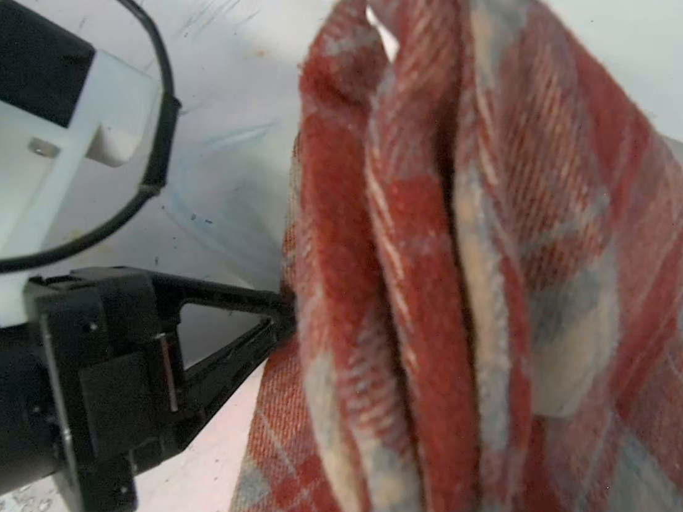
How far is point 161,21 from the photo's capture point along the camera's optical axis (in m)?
0.303

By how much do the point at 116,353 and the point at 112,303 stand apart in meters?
0.014

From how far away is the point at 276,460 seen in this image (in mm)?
150

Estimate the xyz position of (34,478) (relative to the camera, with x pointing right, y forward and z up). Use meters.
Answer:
(-0.082, 0.134, -0.057)

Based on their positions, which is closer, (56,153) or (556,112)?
(556,112)

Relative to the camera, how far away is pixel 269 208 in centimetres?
25.5

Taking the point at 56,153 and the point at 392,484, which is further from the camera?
the point at 56,153

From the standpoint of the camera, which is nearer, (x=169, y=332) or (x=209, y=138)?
(x=169, y=332)

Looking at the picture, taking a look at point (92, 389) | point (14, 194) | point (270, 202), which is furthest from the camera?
point (270, 202)

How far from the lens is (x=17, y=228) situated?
0.152 m

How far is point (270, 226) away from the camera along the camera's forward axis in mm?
252

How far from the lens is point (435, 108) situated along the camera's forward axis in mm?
64

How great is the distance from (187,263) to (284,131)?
3.59 inches

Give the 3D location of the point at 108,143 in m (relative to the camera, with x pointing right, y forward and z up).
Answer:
(-0.075, 0.160, 0.035)

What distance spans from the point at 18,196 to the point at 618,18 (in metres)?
0.338

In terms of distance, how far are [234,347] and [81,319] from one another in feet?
0.155

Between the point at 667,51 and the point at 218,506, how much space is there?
14.63 inches

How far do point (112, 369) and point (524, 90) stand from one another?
0.425ft

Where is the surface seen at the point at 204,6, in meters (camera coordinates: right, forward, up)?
(-0.086, 0.303, 0.154)

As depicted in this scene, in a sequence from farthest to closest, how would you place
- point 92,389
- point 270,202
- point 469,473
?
point 270,202 > point 92,389 > point 469,473

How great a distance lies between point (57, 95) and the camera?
0.495 ft

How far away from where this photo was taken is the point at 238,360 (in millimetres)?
163

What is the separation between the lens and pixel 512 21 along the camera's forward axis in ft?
0.202
